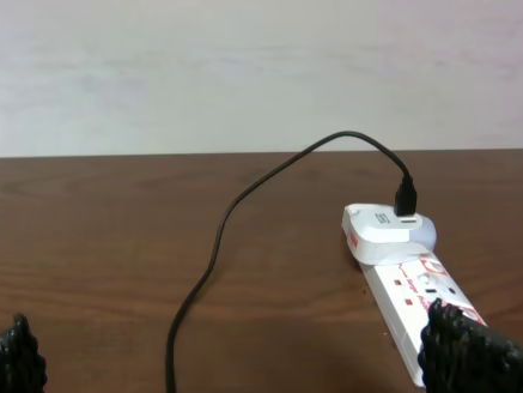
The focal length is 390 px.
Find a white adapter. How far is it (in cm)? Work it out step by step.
Position in the image: (390, 240)
Endpoints: (376, 300), (444, 268)
Size in pixels = √((444 - 376)² + (300 - 268)²) = 75 px
Physical size ≈ 6.6 cm
Distance = focal length × physical size / size in pixels = 390 × 6.6 / 75 = 34.3 cm
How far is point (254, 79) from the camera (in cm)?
56.1
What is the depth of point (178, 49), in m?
0.541
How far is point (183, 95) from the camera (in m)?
0.574
